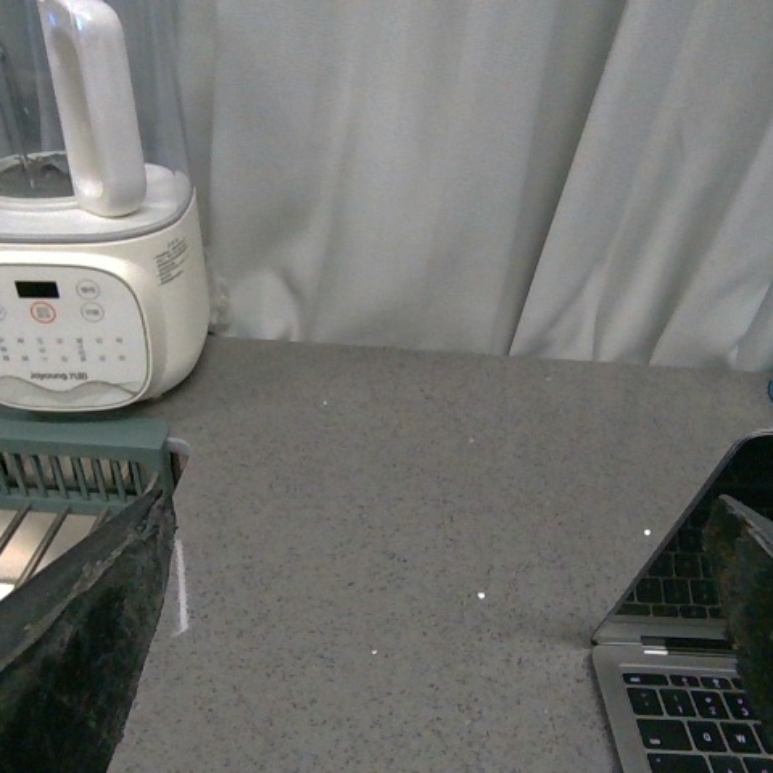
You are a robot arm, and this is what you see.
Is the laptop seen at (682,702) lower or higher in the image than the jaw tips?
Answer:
lower
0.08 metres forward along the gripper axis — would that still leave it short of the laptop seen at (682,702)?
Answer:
yes
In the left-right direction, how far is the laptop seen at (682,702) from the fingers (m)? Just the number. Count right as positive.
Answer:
+0.168
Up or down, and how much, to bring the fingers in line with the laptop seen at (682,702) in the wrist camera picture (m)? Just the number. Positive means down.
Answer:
+0.272
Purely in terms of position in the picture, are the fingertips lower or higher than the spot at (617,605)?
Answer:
higher
